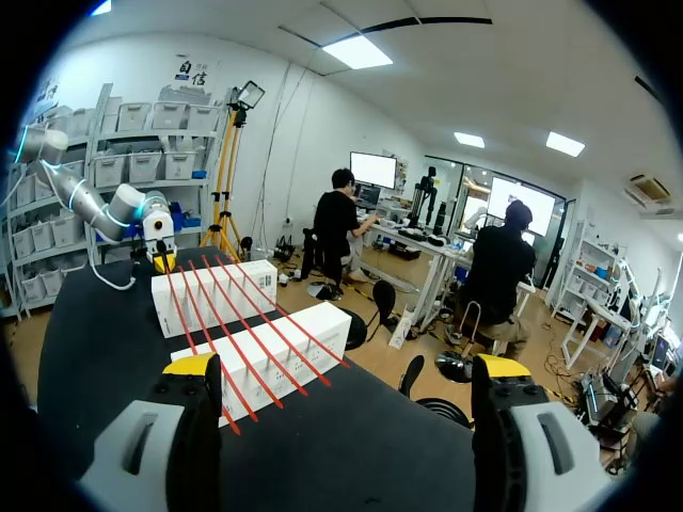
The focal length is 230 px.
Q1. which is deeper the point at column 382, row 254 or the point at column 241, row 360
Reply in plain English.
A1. That's the point at column 382, row 254.

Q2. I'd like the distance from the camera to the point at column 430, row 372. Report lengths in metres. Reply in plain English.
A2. It's roughly 1.4 meters from the lens.

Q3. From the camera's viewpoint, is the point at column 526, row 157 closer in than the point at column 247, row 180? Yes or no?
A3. no

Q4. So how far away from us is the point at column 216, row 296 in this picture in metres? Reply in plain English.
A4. 0.4 meters or so.

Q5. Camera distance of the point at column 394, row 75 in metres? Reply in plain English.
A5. It's roughly 2.1 meters from the lens.

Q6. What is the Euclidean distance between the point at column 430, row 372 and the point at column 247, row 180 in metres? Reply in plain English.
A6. It comes to 2.7 meters.

